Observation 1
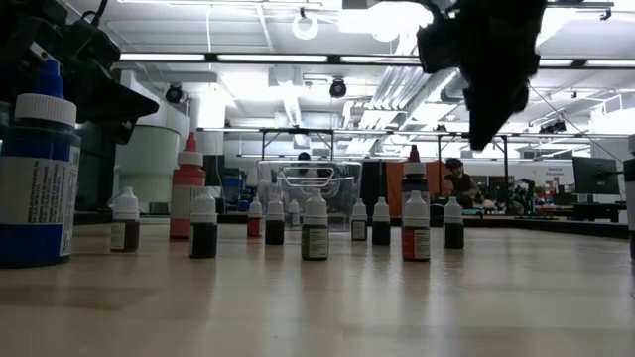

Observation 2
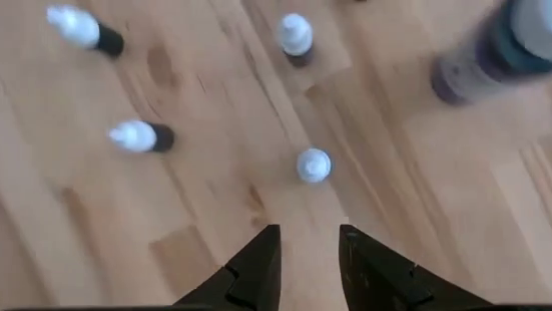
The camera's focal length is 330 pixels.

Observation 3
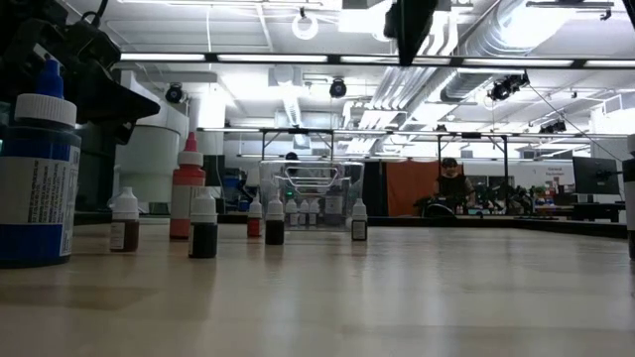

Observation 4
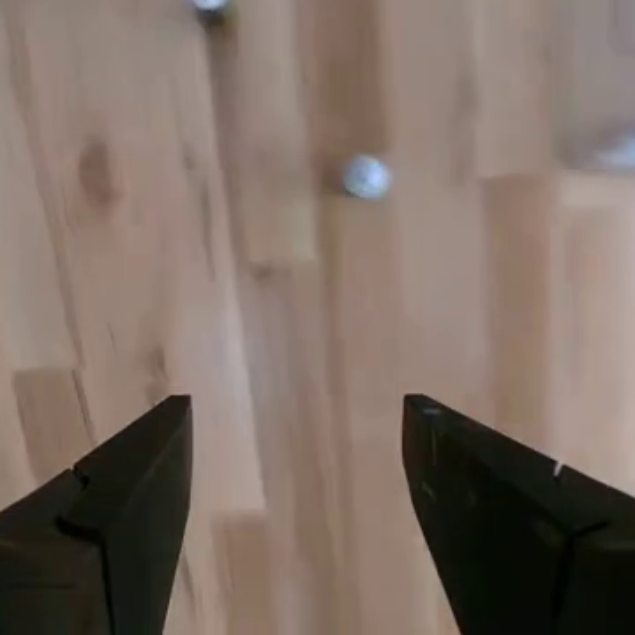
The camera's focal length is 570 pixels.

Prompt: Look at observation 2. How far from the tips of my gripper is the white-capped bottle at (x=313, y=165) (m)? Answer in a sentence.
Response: Distance is 0.059 m.

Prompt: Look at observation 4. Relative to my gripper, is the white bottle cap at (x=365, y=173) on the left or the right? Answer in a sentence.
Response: For the white bottle cap at (x=365, y=173), it's right.

